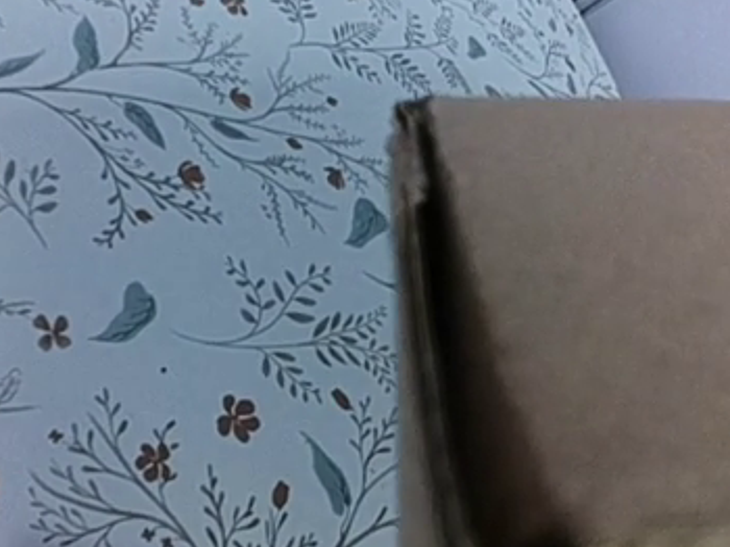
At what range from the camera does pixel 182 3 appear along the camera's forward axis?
11.83 inches

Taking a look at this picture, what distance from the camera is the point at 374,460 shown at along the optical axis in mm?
267

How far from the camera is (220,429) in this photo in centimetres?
22.8

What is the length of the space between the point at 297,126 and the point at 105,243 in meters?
0.121

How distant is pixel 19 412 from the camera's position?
18.5 cm

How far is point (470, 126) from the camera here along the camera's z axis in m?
0.070

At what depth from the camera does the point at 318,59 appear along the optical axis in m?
0.351

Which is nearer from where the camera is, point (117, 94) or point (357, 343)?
point (117, 94)

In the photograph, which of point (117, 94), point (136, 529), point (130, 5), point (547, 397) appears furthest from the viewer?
point (130, 5)

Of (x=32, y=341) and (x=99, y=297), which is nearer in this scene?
(x=32, y=341)

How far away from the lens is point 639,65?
0.745 m

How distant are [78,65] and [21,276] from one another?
0.091 meters

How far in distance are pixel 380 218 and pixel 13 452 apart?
0.201 metres

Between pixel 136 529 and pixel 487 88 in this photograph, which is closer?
pixel 136 529

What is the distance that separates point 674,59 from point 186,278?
0.666 metres

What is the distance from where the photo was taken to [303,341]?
10.61 inches

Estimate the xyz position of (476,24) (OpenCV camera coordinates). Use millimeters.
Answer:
(83, -188, 509)

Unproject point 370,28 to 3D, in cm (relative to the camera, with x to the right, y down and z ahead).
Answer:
(0.2, -14.3, 40.0)

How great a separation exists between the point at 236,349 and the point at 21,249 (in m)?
0.082

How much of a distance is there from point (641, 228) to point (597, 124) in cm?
1.7

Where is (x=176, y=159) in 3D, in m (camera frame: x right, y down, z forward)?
(-0.072, -0.043, 0.263)

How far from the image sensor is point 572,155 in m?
0.067

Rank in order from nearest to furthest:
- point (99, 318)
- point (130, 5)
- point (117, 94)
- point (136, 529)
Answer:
point (136, 529) < point (99, 318) < point (117, 94) < point (130, 5)
